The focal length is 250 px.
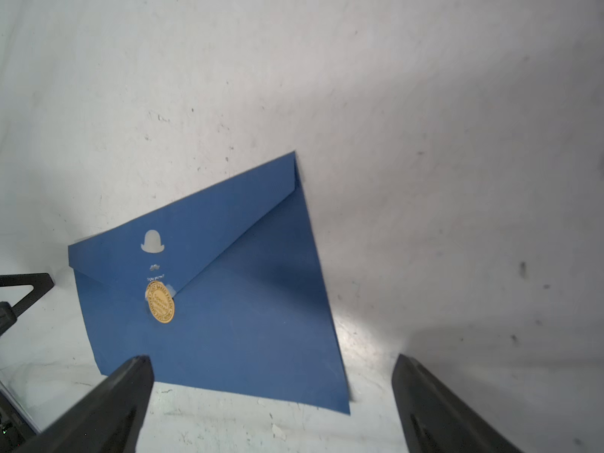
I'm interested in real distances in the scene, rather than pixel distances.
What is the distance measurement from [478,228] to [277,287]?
0.081 metres

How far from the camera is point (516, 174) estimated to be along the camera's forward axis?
0.277 feet

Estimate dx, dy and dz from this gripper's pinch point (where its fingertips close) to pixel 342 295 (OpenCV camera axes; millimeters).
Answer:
(26, -23, 15)

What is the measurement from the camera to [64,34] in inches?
6.97

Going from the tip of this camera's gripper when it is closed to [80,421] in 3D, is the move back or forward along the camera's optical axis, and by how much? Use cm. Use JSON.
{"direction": "back", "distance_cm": 3.8}

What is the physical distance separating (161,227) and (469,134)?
15.9 cm

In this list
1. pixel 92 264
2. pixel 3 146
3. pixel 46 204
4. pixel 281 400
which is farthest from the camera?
pixel 3 146

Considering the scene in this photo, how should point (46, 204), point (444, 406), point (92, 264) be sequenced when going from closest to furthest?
point (444, 406)
point (92, 264)
point (46, 204)

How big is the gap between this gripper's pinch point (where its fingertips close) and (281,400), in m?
0.045

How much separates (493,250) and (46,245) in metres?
0.343

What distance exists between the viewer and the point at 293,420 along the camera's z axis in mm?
126

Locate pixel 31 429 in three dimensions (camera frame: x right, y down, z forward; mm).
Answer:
(-355, 248, 296)

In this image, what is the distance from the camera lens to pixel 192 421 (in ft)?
0.519

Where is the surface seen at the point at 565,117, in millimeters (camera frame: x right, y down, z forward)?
(73, -28, 79)

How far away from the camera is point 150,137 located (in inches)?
5.87

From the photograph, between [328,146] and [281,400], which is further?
[281,400]

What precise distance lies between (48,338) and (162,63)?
30.0cm

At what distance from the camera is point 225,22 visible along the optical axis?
0.120 m

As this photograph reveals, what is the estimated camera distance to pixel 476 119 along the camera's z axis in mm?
87

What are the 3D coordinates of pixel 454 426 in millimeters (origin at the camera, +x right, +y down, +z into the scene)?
(42, 52, 76)

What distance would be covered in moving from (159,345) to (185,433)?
0.056m

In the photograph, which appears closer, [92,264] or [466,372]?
[466,372]

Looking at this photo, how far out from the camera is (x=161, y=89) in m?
0.141

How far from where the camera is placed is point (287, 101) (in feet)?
0.365

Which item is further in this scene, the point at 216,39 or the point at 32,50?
the point at 32,50

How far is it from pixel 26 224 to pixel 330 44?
342 millimetres

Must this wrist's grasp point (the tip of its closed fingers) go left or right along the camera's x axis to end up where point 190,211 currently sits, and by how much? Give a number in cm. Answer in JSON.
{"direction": "left", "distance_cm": 5.6}
